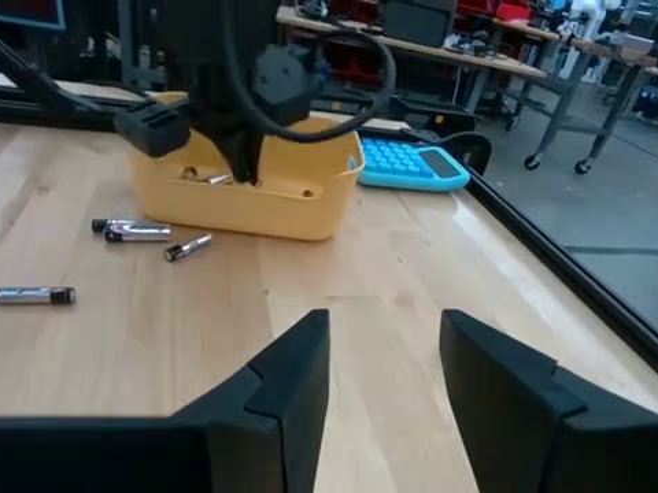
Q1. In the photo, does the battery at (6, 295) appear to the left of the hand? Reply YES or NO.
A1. YES

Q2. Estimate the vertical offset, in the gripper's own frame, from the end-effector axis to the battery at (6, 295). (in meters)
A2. Move 0.072m down.

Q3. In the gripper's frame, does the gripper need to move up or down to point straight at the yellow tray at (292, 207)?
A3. Move down.

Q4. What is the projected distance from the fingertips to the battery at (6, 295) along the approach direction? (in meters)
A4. Something like 0.156m.

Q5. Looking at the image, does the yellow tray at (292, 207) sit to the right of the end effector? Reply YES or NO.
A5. NO

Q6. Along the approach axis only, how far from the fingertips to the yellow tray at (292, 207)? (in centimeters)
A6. 28.2cm in the pointing direction.

